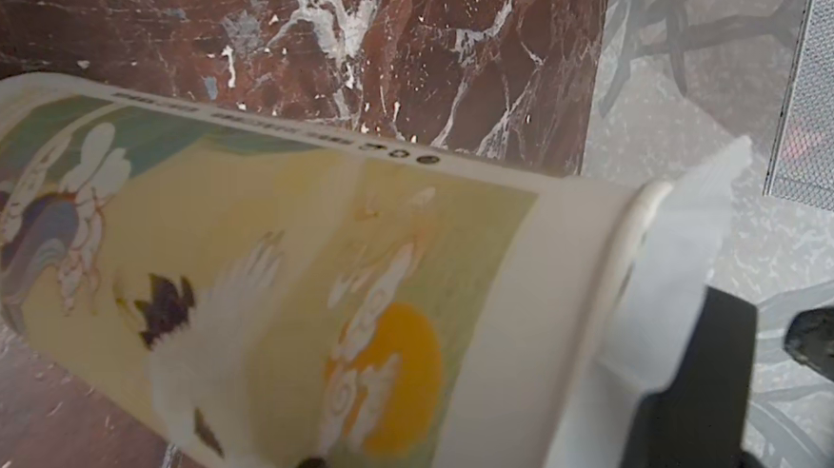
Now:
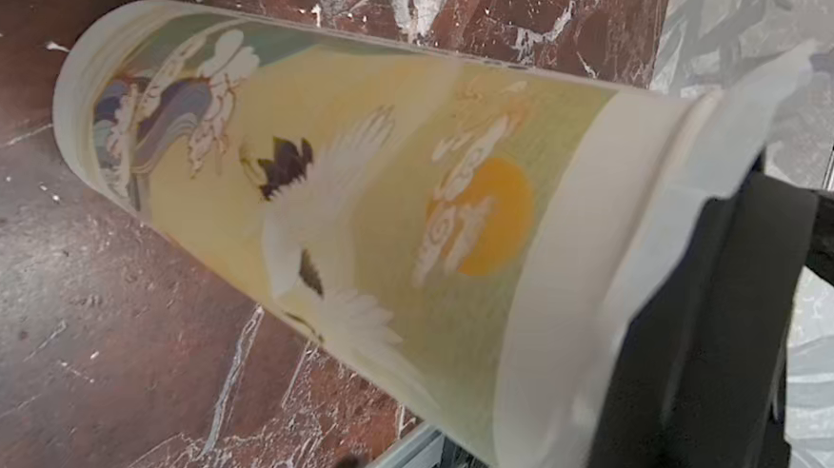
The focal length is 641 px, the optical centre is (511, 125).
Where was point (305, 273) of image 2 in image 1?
[201, 432]
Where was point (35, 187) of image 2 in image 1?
out of view
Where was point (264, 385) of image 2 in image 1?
hidden
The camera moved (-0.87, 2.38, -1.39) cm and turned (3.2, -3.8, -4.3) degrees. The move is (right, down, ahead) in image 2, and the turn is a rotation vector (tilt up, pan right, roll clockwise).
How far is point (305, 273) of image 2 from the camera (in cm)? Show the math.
Match in image 1: (201, 432)
Lens distortion: small, but non-square pixels can throw off triangulation
Depth by eye ~ 12.4 cm
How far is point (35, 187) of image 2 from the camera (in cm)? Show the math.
Match in image 1: out of view, so can't triangulate
Depth by eye ~ 17.9 cm
